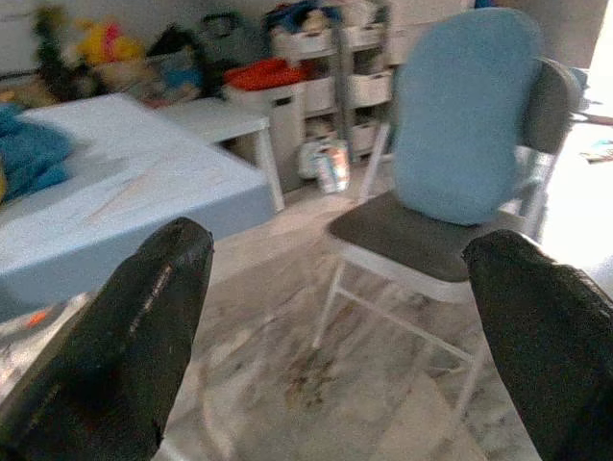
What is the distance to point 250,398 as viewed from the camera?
3.342 feet

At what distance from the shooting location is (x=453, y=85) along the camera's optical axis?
34.33 inches

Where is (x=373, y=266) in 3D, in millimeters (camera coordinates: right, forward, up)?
(139, 823, -75)

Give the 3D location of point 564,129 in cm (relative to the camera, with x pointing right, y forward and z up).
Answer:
(52.8, 79.7, 20.7)

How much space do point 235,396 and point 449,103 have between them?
0.893 m

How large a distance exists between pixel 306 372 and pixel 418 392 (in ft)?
0.970

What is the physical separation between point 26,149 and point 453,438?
0.967 meters

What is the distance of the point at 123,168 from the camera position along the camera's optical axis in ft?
1.533

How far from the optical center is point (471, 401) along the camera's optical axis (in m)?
0.962

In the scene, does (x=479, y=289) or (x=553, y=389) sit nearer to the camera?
(x=553, y=389)

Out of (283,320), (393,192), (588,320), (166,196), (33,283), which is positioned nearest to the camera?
(588,320)

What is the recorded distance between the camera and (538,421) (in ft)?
0.244

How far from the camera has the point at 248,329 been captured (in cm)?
122.3

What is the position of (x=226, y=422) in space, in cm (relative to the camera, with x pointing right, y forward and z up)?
(-19.8, 96.5, -47.3)

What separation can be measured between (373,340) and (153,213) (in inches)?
36.03

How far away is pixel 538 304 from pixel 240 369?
1.119 m

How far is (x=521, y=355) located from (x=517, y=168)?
2.799 feet

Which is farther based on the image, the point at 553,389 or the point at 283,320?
the point at 283,320

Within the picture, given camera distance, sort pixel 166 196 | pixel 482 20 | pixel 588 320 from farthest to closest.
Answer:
pixel 482 20, pixel 166 196, pixel 588 320

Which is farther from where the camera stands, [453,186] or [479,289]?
[453,186]

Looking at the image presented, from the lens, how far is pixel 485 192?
2.780ft

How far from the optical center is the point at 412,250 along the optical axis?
0.814 metres

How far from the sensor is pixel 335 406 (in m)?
0.978
